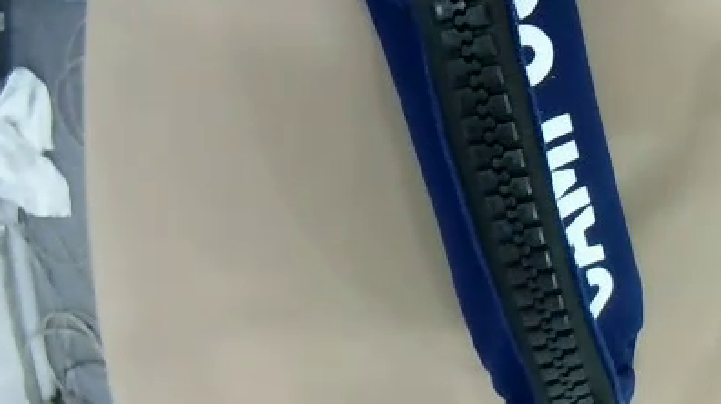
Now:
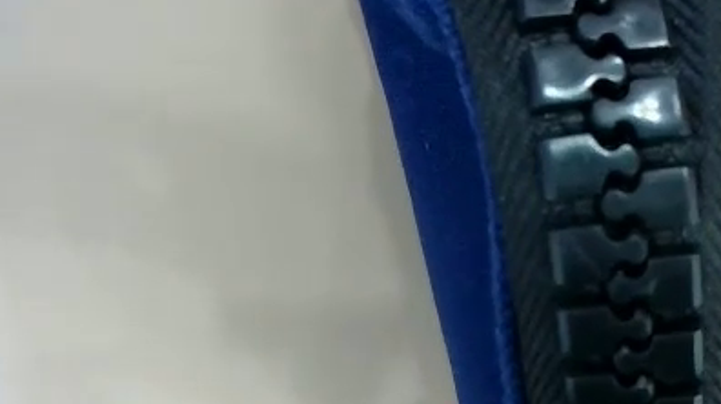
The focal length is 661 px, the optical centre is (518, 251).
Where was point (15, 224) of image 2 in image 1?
[137, 170]
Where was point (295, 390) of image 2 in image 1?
[338, 263]
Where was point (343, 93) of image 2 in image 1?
[358, 52]
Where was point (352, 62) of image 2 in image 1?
[362, 33]
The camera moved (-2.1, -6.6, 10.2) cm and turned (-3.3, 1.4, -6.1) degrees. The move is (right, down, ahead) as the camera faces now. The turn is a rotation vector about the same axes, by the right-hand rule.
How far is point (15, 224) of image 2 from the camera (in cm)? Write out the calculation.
Same point in image 1: (137, 170)
Lens distortion: too large to triangulate
Estimated depth ≈ 17.1 cm
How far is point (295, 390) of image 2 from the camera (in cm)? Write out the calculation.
Same point in image 1: (338, 263)
Lens distortion: too large to triangulate
Estimated depth ≈ 20.1 cm
